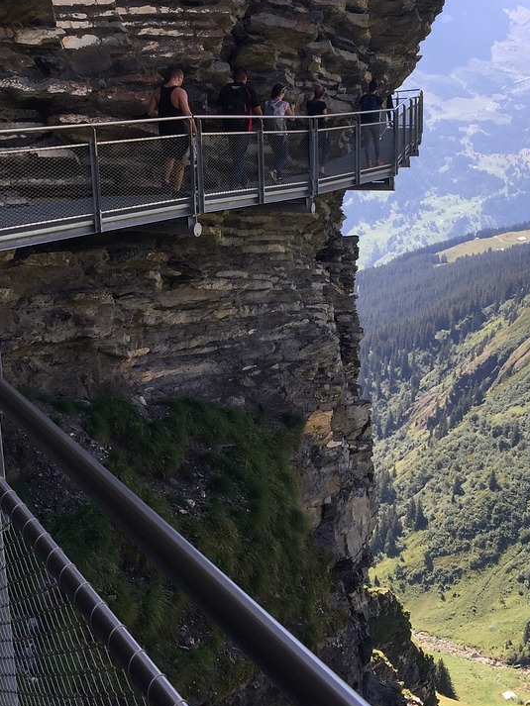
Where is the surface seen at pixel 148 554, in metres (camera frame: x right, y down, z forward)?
(-0.26, 0.46, 1.93)

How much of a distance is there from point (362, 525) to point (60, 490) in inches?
385

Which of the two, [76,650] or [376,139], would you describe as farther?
[376,139]

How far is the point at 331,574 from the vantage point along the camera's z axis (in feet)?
55.6

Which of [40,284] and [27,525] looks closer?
[27,525]

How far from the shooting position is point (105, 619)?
7.03 feet

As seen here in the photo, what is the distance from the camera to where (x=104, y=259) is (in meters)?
14.0

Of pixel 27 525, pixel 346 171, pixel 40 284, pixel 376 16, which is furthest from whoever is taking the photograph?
pixel 376 16

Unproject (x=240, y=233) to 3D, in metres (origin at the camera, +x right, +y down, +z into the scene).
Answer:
(-0.48, -2.34, 16.34)

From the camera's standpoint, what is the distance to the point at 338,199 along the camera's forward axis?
73.2ft

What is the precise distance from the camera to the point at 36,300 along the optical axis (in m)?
13.4

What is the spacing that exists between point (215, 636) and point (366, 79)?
1511cm

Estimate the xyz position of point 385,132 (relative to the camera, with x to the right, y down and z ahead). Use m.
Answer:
(2.67, -4.88, 18.45)

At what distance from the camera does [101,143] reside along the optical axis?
35.3ft

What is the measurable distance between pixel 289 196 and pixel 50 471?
654 centimetres

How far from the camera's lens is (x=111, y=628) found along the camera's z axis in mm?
2117

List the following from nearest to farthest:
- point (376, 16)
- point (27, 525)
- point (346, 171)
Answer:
point (27, 525) < point (346, 171) < point (376, 16)

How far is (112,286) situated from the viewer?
14394mm

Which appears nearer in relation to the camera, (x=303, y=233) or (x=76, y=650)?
(x=76, y=650)

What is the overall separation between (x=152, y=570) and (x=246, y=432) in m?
4.71

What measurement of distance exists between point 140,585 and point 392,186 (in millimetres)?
11470

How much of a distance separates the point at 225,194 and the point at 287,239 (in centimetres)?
423

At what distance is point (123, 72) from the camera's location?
1467 centimetres
